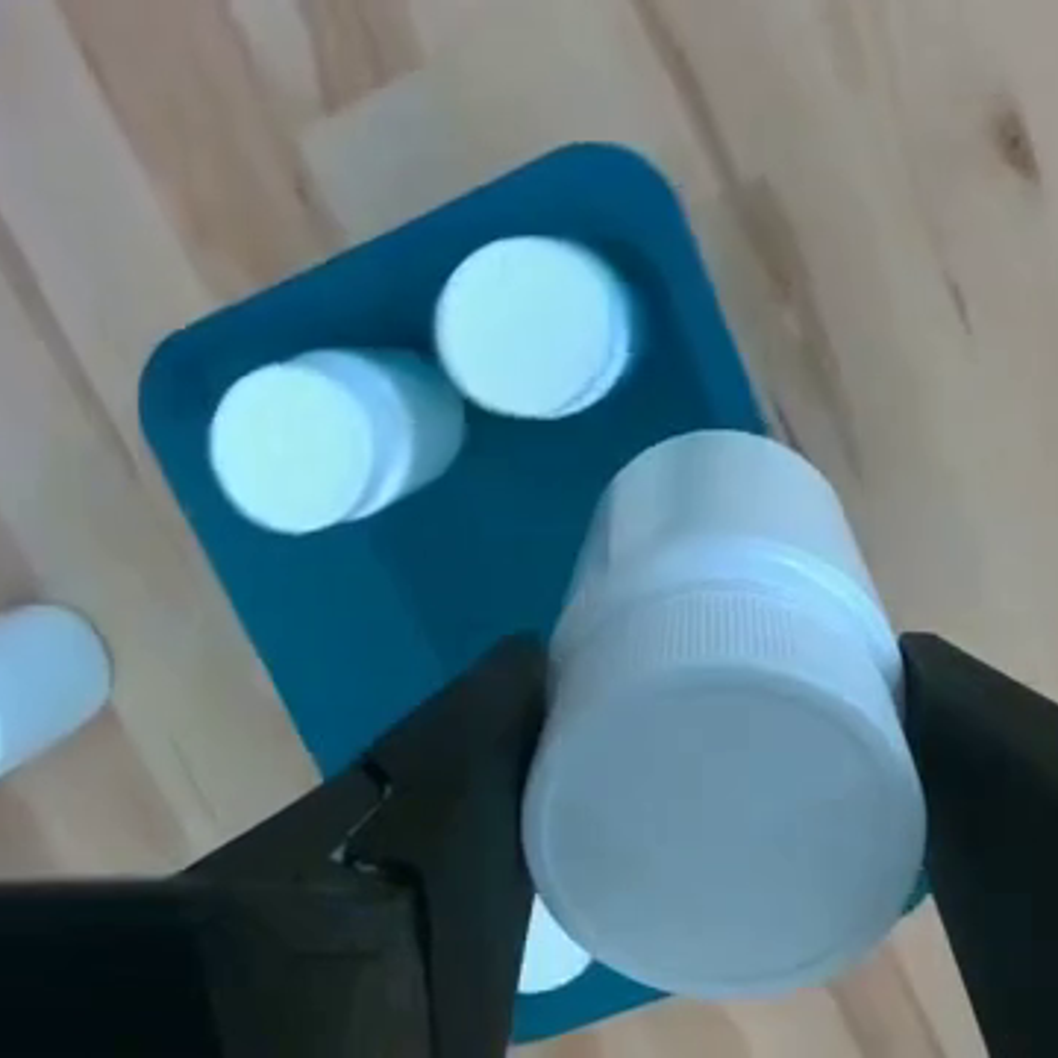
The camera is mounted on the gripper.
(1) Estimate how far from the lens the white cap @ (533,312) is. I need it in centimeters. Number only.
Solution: 19.1
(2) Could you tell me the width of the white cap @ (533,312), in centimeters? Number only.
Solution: 4.0
